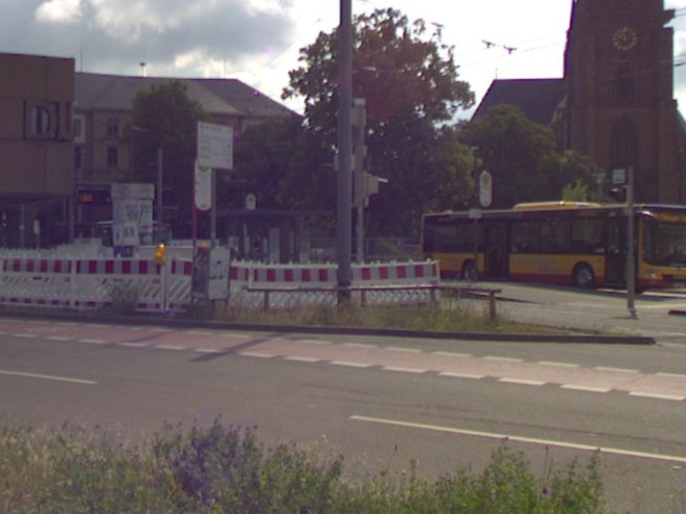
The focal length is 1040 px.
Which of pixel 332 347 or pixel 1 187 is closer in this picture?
pixel 332 347

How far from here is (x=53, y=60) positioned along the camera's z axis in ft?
111

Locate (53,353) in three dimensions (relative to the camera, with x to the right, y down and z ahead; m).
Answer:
(-3.89, 1.26, 13.57)

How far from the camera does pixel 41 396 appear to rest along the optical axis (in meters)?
9.96

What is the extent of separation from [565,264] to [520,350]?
21.3m

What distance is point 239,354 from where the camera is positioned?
44.3ft

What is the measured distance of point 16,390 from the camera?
33.3 ft

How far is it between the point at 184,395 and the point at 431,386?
267 centimetres

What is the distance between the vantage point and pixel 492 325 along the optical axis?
1789cm

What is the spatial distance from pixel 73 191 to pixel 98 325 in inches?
682

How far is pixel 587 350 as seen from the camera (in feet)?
50.9

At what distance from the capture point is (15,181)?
109 ft

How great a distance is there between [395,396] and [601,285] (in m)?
25.4

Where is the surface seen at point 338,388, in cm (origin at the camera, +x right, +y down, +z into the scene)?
(-8, 133, 1090)

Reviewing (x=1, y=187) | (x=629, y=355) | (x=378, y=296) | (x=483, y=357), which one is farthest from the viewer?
(x=1, y=187)

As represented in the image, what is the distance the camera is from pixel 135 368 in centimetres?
1207

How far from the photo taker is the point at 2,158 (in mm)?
32944

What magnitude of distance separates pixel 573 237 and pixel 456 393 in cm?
2725

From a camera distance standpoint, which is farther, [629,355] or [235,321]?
[235,321]

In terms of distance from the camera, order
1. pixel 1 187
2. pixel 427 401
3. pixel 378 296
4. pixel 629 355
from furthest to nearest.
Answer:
pixel 1 187
pixel 378 296
pixel 629 355
pixel 427 401

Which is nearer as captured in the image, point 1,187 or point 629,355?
point 629,355

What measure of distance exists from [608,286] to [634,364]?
21184 mm

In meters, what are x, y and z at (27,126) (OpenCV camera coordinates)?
(-10.52, -4.25, 33.39)
